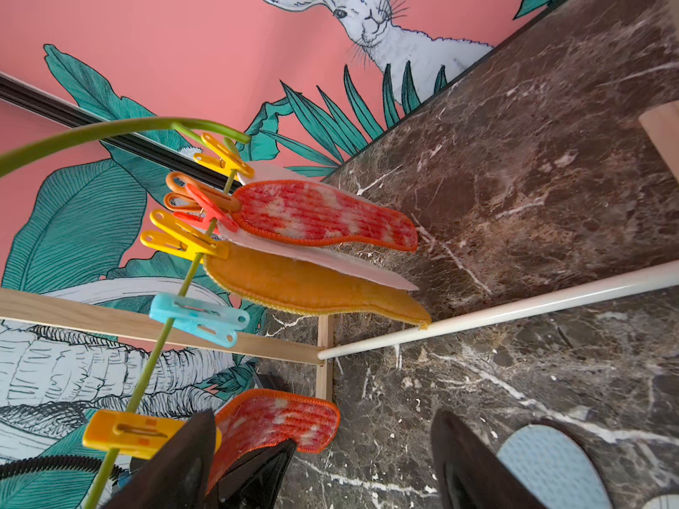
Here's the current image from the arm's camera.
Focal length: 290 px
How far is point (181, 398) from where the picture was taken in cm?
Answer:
64.4 centimetres.
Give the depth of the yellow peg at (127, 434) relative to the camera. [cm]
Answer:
12.0 centimetres.
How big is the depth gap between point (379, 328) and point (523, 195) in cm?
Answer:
10.5 centimetres.
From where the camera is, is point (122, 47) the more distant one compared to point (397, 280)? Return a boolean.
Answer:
True
